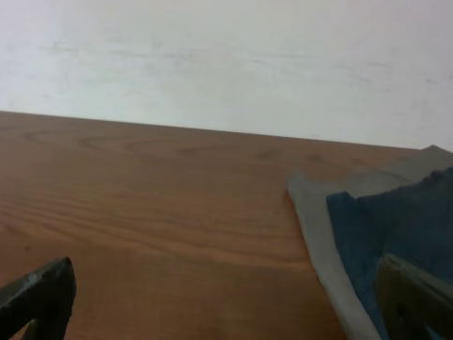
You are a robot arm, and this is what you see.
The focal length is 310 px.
**How much left-right adjustment before the fingers are lined up with the navy cloth located at (x=445, y=222)? No need to be exact.**
0.23m right

**How far ahead, along the approach direction, is the navy cloth located at (x=445, y=222) from the gripper fingers? No need to be exact.**
around 0.20m

